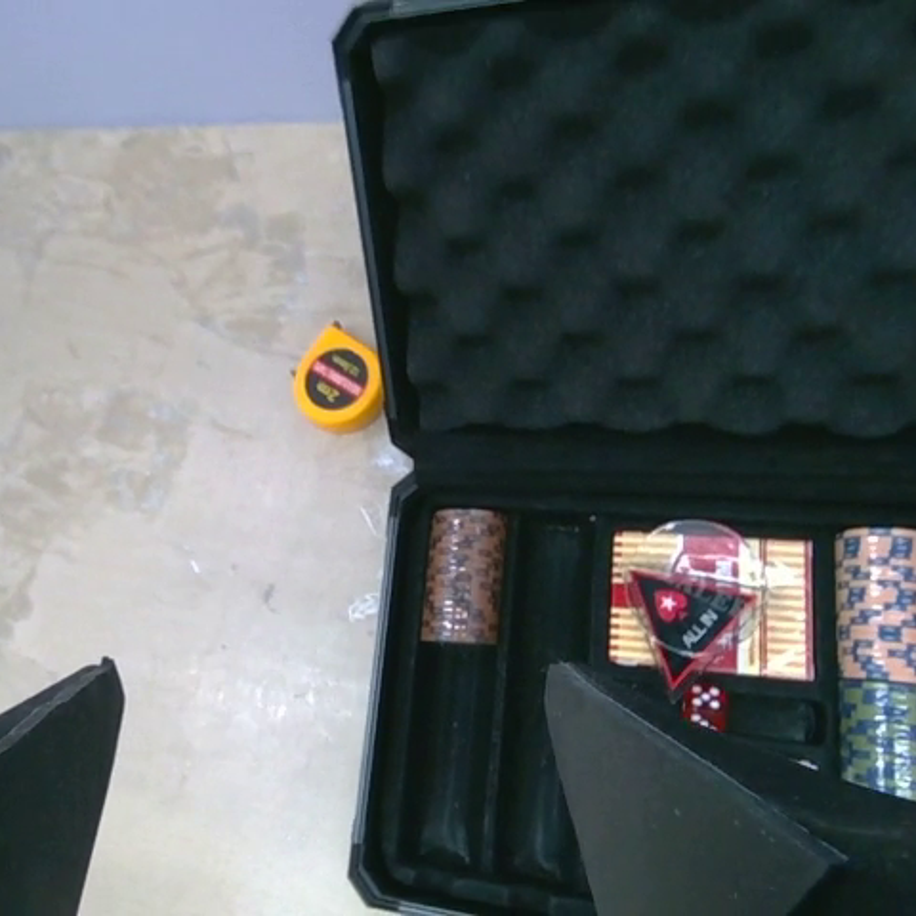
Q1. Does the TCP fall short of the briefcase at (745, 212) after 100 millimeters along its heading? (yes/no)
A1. yes

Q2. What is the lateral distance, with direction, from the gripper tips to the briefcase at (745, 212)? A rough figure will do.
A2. 0.17 meters to the right, more or less.

